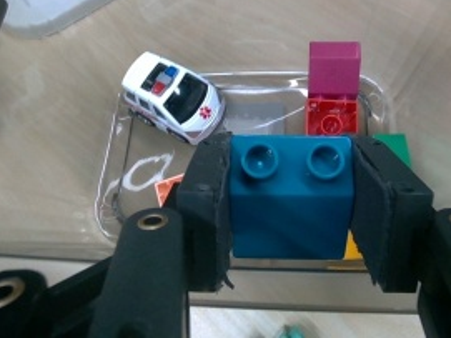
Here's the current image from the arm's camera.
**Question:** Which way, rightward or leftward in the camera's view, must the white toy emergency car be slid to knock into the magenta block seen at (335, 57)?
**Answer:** rightward

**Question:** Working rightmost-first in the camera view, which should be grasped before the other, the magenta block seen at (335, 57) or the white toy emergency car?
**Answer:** the magenta block

